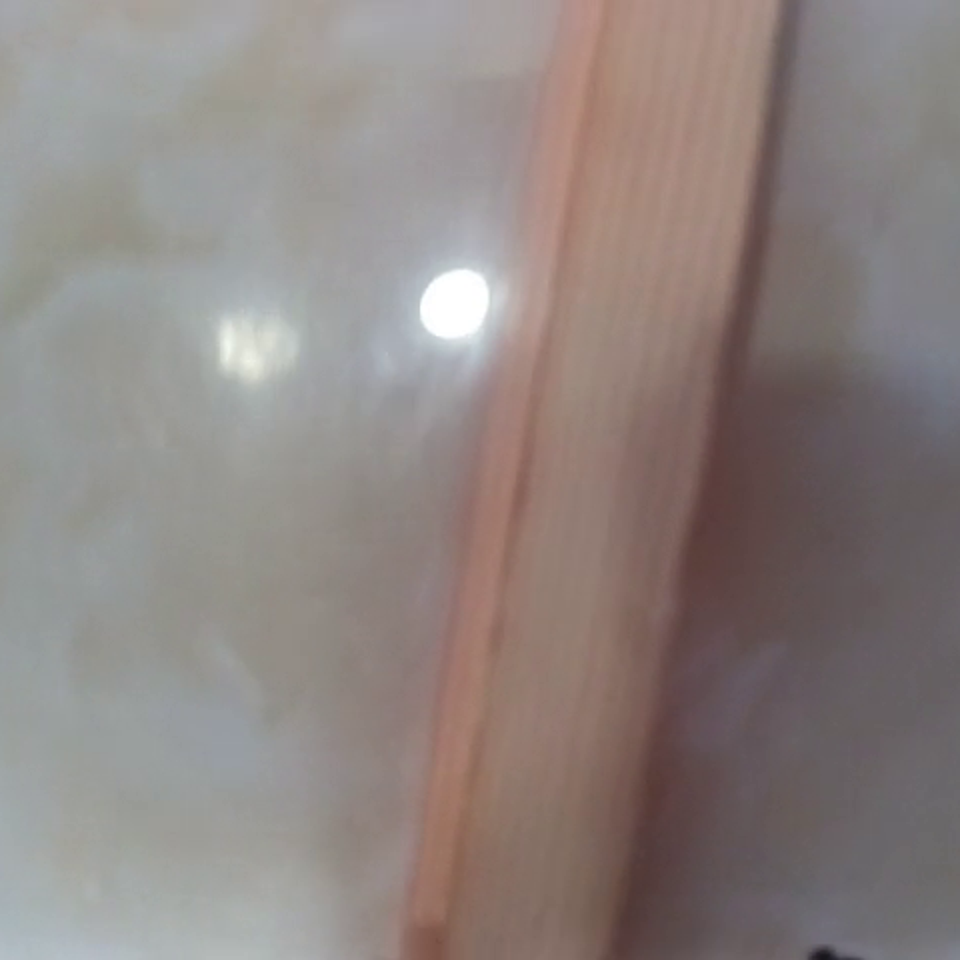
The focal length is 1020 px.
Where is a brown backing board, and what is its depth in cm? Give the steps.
Position in the image: (651, 129)
Edges: (482, 459), (695, 497)
Apparent size = sqrt((695 - 482)^2 + (497 - 459)^2) = 216 px
Actual size: about 2.3 cm
Depth = focal length * actual size / apparent size = 1020 * 2.3 / 216 = 10.9 cm
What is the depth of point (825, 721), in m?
0.111
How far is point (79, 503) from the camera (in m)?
0.105
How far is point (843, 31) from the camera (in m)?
0.107
